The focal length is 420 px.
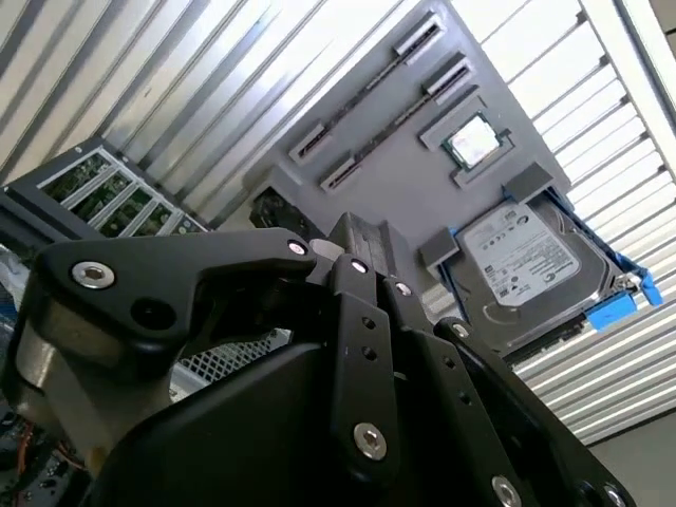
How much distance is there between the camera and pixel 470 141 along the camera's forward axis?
334 mm

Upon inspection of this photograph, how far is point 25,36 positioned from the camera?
1.021 feet

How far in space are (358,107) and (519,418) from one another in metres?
0.28

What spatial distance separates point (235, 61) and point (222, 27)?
0.079 feet

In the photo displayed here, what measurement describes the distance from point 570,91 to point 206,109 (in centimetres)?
29.4

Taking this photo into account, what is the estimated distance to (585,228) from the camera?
0.29 meters

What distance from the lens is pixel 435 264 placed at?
0.36 metres

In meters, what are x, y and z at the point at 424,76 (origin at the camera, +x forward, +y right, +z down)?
(0.319, 0.067, -0.135)

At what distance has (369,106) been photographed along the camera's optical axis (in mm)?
330

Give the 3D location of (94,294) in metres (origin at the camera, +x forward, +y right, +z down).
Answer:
(0.065, -0.038, 0.006)

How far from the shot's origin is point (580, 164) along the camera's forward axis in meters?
0.36

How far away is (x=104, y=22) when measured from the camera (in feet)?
1.00

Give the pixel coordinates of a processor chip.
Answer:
(473, 142)

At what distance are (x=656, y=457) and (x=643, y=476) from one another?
0.03 meters

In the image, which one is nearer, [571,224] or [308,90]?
[571,224]

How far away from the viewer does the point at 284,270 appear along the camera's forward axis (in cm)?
10.3

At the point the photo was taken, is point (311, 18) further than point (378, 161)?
No

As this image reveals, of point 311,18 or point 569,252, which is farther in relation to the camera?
point 311,18
